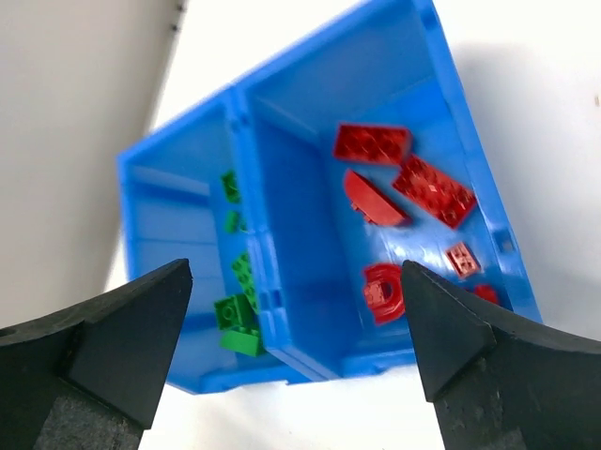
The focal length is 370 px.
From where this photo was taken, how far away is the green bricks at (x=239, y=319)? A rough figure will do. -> About 37 centimetres.
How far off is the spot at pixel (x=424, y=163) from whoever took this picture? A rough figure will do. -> About 29 centimetres.
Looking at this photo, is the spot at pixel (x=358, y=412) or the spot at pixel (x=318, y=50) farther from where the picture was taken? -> The spot at pixel (x=358, y=412).
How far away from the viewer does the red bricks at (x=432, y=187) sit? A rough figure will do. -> About 29 centimetres.
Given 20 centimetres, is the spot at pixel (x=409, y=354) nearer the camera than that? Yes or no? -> No.
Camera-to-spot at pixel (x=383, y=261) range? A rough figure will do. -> About 32 centimetres.
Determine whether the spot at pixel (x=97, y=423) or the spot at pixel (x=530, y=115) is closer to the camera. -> The spot at pixel (x=97, y=423).
